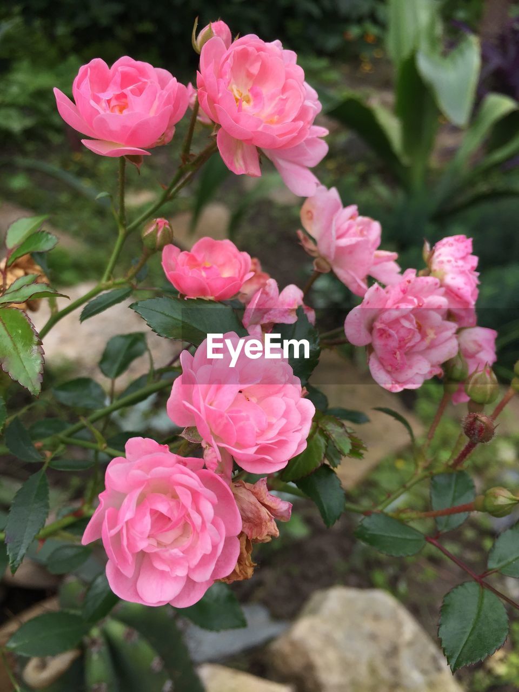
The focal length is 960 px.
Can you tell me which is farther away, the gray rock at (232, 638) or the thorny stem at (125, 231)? The gray rock.
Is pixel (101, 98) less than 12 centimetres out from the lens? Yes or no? No.
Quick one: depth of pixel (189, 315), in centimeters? Approximately 25.5 centimetres.
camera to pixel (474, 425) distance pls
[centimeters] Approximately 26.6 centimetres.
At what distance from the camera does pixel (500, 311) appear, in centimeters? Approximately 81.0 centimetres.
